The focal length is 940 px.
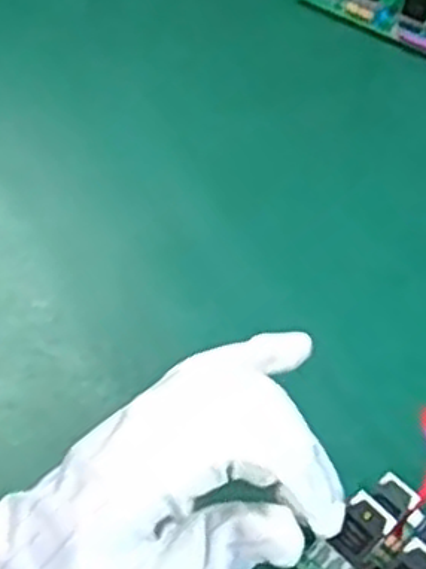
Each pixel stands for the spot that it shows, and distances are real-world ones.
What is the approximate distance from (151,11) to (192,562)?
0.375 meters

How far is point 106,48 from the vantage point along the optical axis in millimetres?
561

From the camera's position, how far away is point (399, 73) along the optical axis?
1.801 feet

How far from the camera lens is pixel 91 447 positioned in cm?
31.4

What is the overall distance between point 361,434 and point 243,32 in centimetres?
25.7

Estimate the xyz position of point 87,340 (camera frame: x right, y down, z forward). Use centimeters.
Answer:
(-6.2, 2.8, 46.6)

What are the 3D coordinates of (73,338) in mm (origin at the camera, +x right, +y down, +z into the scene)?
(-69, 27, 466)

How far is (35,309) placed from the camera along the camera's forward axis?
1.545 feet

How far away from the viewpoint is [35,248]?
1.612 ft

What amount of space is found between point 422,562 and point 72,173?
0.303 metres

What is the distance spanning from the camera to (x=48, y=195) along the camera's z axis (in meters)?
0.509

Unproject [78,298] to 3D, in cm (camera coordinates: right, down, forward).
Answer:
(-6.8, 0.8, 47.6)

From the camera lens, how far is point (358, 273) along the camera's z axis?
0.492m

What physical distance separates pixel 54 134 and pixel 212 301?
5.36 inches

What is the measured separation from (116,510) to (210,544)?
3.3 centimetres

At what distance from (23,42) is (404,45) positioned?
8.74 inches

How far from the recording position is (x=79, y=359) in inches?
18.15

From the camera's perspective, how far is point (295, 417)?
0.324 metres
